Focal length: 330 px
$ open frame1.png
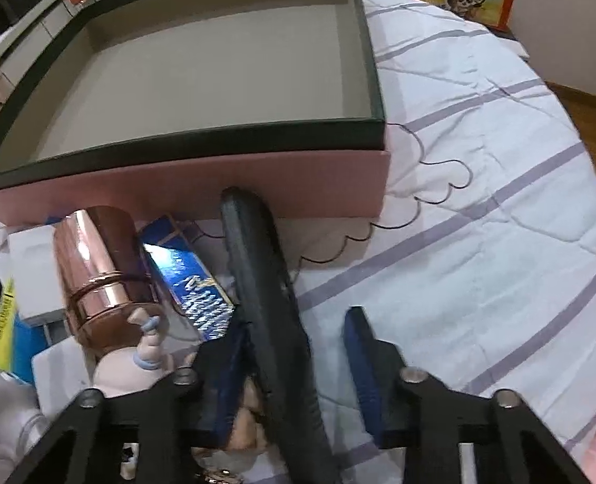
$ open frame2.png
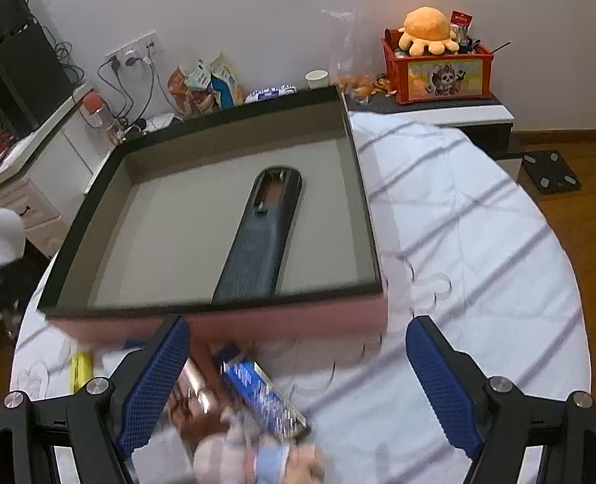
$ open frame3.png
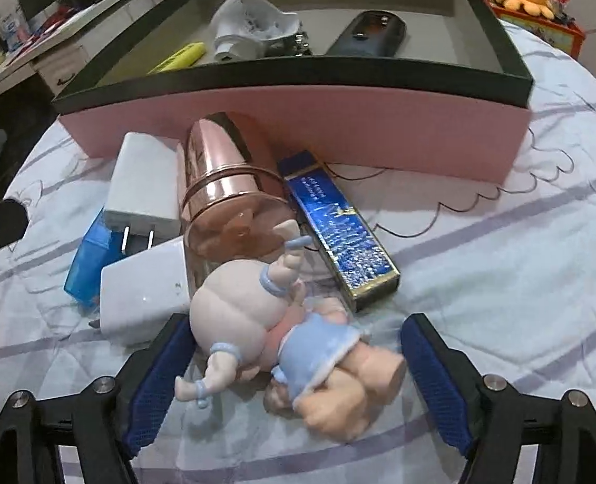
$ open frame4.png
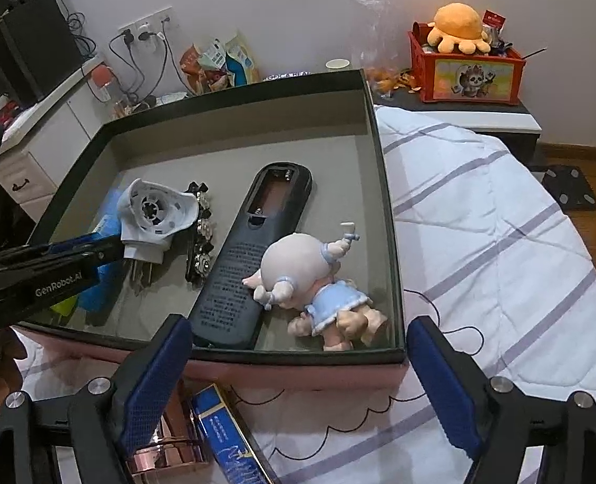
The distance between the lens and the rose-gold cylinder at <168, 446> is 12.3 centimeters.
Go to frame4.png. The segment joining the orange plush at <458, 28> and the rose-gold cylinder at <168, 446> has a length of 100.1 centimeters.
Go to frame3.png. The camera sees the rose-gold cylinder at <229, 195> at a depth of 11.2 centimeters.
